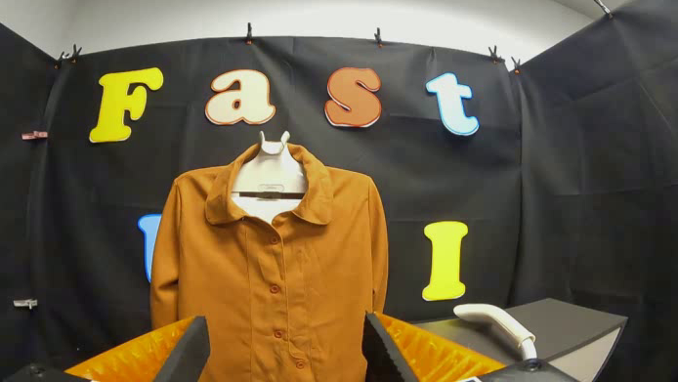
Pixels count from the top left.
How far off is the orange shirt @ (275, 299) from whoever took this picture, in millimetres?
503
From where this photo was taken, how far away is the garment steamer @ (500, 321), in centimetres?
50.7
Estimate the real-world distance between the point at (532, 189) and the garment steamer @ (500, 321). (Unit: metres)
0.793
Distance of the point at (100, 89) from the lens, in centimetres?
89.7
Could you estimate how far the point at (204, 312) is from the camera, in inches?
18.8
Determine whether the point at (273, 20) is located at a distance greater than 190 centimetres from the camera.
No.
